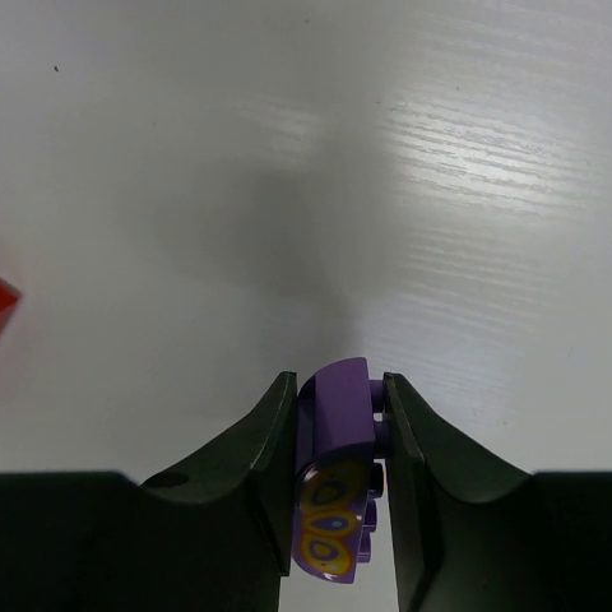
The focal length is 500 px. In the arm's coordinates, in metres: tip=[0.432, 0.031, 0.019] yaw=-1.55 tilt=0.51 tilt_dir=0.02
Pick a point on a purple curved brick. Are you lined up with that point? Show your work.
Purple curved brick: pixel (339, 440)
Going straight down, the gripper lands at: (341, 385)
Gap right in the picture ≈ 0.000 m
Gap up in the picture ≈ 0.002 m
Picture right, in the arm's axes = (cos(yaw), sin(yaw)) = (cos(-1.55), sin(-1.55)) = (0.021, -1.000)
Picture up, in the arm's axes = (-sin(yaw), cos(yaw)) = (1.000, 0.021)
Move = gap right · picture right + gap up · picture up = 0.000 · (0.021, -1.000) + 0.002 · (1.000, 0.021) = (0.002, 0.000) m
Goal = tip + move = (0.432, 0.031) + (0.002, 0.000) = (0.434, 0.031) m
Length of the move = √(0.002² + 0.000²) = 0.002 m
Lined up (within 0.02 m)? 0.002 < 0.02, so yes
